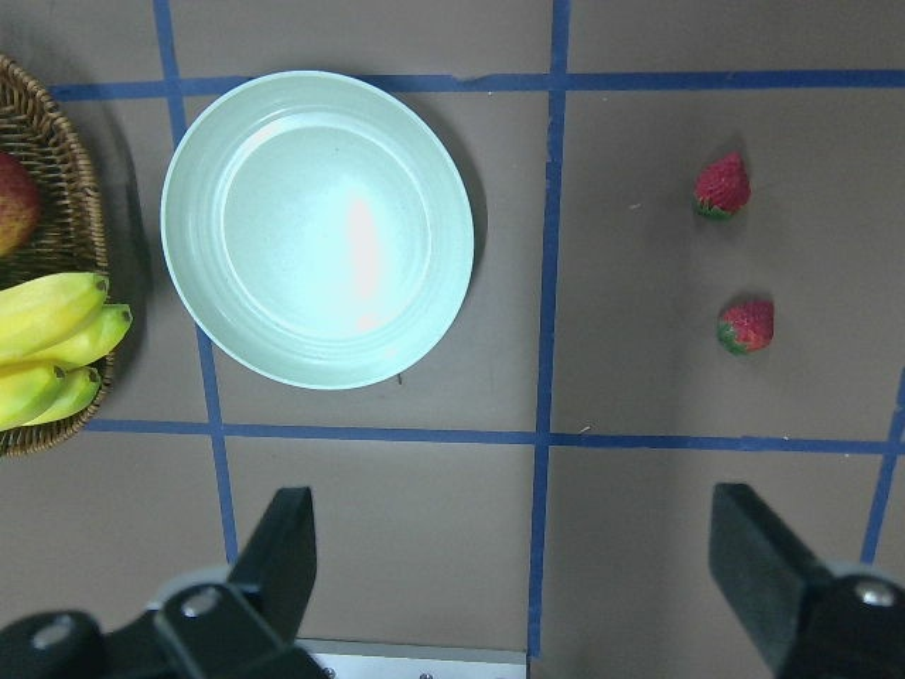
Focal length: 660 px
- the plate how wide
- The plate: about 19.4cm.
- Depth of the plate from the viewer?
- Its depth is about 42.5cm.
